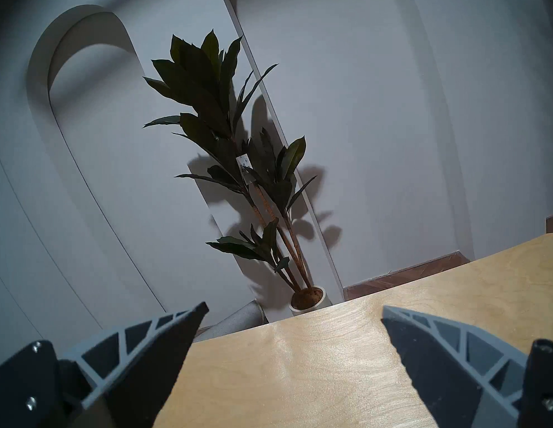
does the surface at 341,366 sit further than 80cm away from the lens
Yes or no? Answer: no
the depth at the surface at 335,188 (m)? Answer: approximately 1.553m
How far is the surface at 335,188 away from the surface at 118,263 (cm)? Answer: approximately 147.2cm
